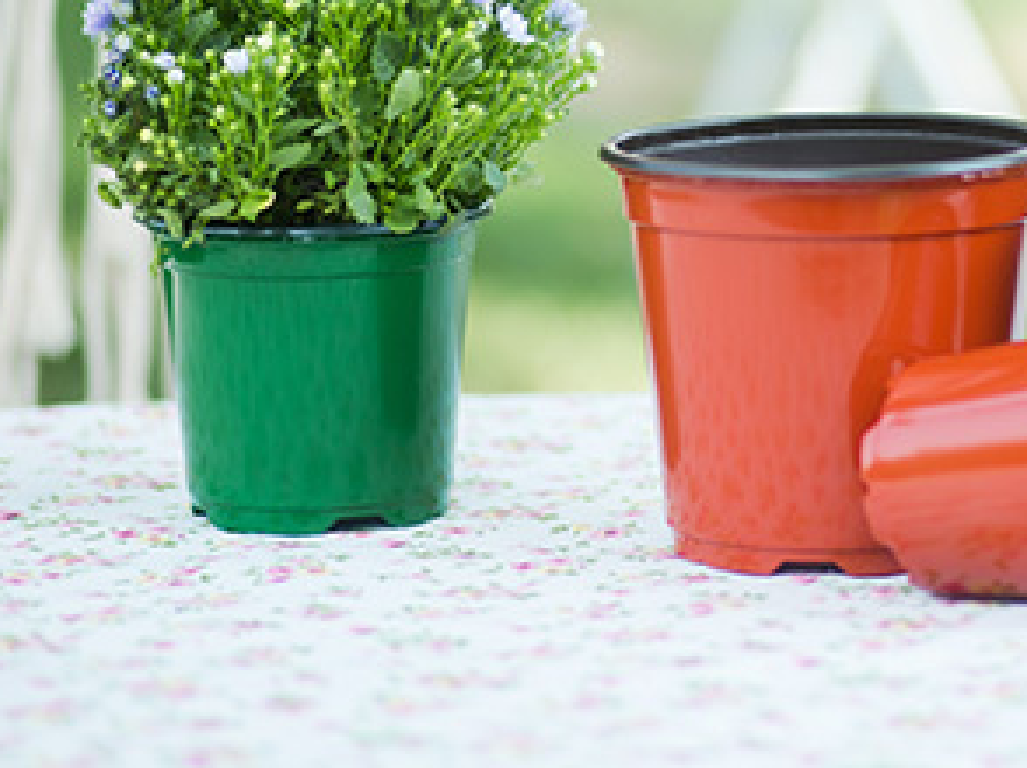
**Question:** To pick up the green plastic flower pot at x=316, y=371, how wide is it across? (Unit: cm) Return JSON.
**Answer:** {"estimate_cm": 9.5}

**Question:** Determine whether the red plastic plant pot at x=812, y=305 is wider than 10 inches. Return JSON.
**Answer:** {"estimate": false}

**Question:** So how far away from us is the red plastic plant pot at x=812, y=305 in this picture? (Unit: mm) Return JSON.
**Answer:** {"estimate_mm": 1107}

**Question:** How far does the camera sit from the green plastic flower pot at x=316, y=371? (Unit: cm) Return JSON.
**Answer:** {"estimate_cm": 115.8}

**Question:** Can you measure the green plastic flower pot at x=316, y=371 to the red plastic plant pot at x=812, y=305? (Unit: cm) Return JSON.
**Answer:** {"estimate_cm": 16.2}

